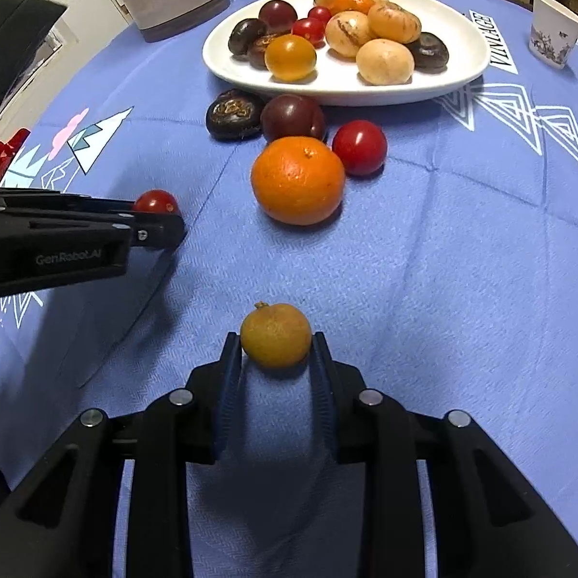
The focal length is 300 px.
Input: How broad is the small yellow fruit at column 274, row 333?
Output: About 0.028 metres, judging by the image.
Input: the depth at the tan fruit at column 384, row 60?
Output: Approximately 0.155 metres.
Input: distance camera the small yellow fruit at column 274, row 333
Output: Roughly 0.111 metres.
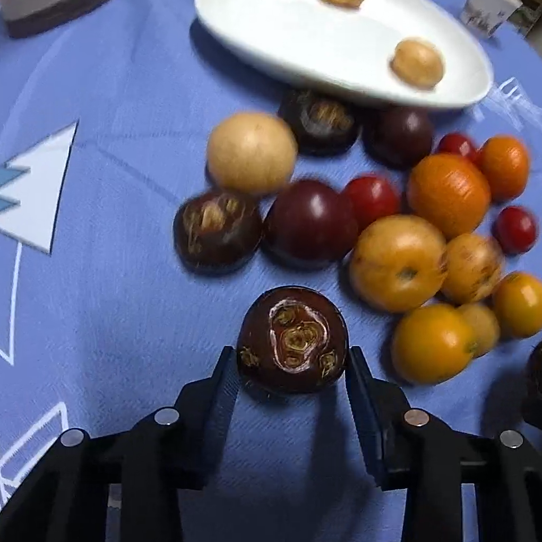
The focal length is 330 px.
Input: How broad is the dark wrinkled fruit at column 292, row 338?
Output: About 0.040 metres, judging by the image.
Input: the depth at the white plate?
Output: Approximately 0.221 metres.
Input: distance camera the dark wrinkled fruit at column 292, row 338
Output: Roughly 0.113 metres.
